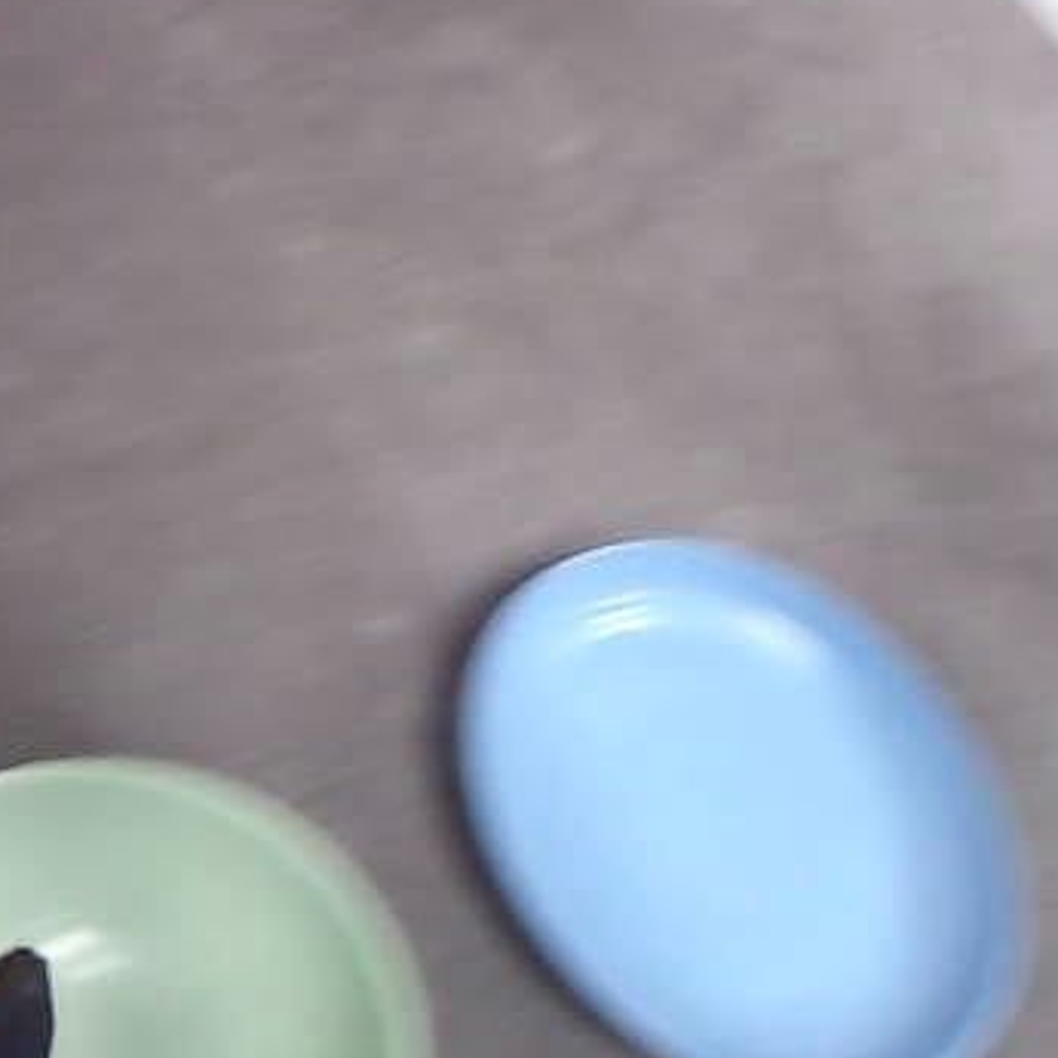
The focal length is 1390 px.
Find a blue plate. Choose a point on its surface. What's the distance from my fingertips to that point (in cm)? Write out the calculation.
Where the fingertips would meet: at (583, 980), depth ≈ 12.3 cm
Blue plate: at (743, 826), depth ≈ 47.1 cm
Forward = object depth - fingertip depth = 47.1 - 12.3 = 34.8 cm
Right of the fingertips ≈ 5.7 cm
Down from the fingertips ≈ 3.2 cm
Total distance = √(forward² + right² + down²) = √(34.8² + 5.7² + 3.2²) = 35.4 cm
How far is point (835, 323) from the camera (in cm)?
67.1
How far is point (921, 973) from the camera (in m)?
0.461
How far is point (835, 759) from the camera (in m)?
0.506
